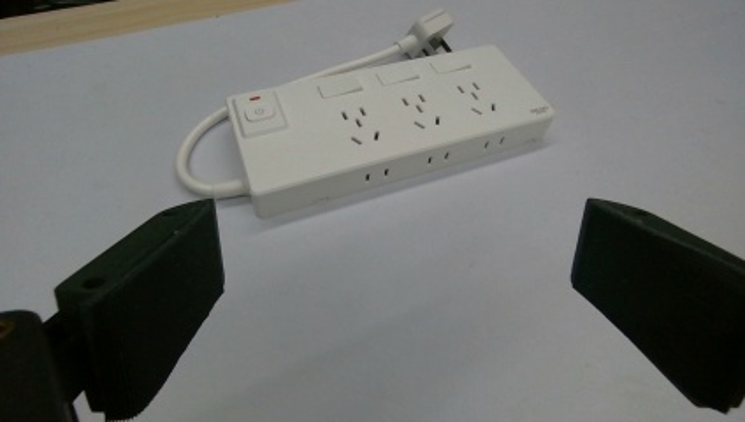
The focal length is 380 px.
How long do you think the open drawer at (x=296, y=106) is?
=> I don't see any open drawer in this image.
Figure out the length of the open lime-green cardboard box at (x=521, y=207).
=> I can't find the open lime-green cardboard box in this picture.
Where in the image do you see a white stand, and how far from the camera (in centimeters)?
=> There isn't a white stand in this view.
Where in the image do you see any strip, and how far from the camera (in centimeters)?
=> (x=394, y=122), 25.1 cm
